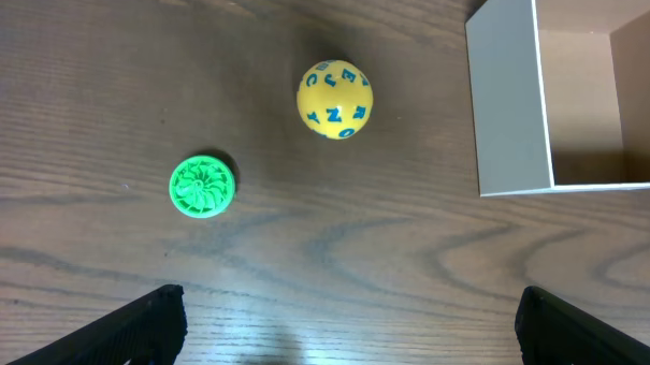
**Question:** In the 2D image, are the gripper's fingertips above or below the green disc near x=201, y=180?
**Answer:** Below.

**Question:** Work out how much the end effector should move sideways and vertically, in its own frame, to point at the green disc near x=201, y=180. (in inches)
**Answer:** Left 4.7 in, down 2.1 in.

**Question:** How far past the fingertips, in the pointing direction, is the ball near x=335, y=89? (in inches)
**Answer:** Approx. 8.1 in.

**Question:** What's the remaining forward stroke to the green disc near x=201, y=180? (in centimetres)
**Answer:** Approx. 18.6 cm.

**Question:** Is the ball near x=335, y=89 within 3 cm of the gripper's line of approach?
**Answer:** Yes.

